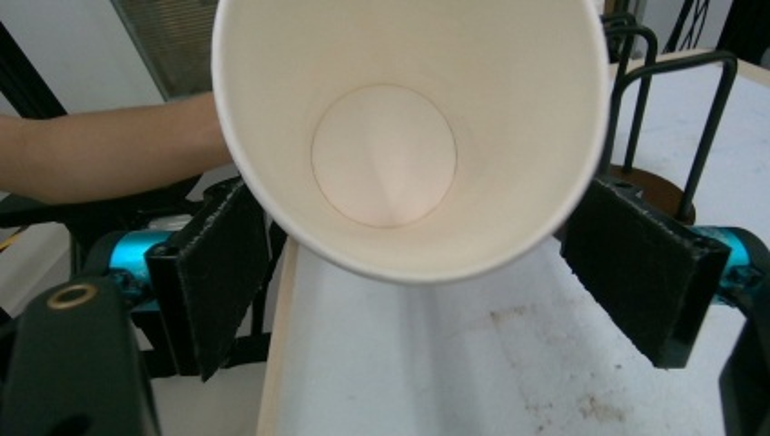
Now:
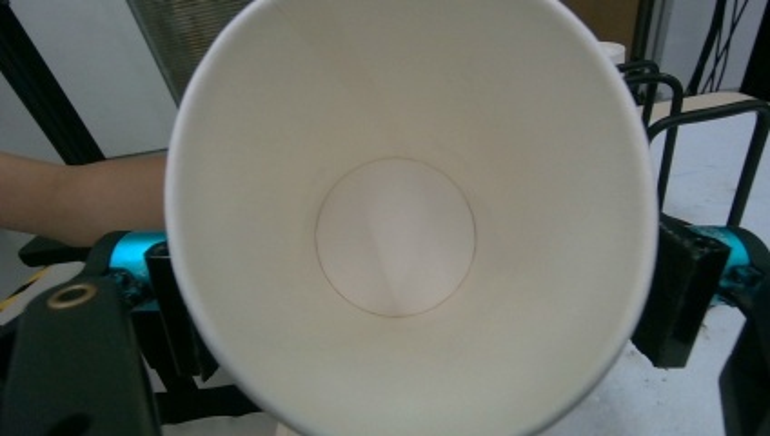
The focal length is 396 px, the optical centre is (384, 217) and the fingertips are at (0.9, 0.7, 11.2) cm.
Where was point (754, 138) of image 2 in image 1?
[718, 89]
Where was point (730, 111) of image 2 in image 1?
[699, 62]
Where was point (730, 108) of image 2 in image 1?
[699, 58]
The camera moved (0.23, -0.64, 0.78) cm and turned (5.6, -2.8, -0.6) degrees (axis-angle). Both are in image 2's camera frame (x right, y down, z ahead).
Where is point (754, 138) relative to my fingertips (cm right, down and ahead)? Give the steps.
Same point in image 1: (718, 89)
Lens distortion: small, but the point shifts too little to triangulate reliably
Depth ≈ 21.7 cm
Right of the camera ≈ 20.5 cm
Down from the camera ≈ -4.3 cm
From the fingertips = (right, down, depth) − fingertips = (20.5, -4.3, 21.7) − (0.9, 0.7, 11.2) = (19.6, -5.0, 10.5) cm
Between the fingers? no
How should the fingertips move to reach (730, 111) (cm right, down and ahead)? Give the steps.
Same point in image 1: (699, 62)
Lens distortion: small
Corrected for the turn = (699, 62) rotated by (-5.6, 2.8, 0.6) degrees = (722, 103)
Parallax in x = 722 − 730 = -8 px, too small to triangulate
Depth ≈ 19.9 cm
Right of the camera ≈ 17.6 cm
Down from the camera ≈ -5.4 cm
From the fingertips = (right, down, depth) − fingertips = (17.6, -5.4, 19.9) − (0.9, 0.7, 11.2) = (16.7, -6.1, 8.7) cm
Between the fingers? no
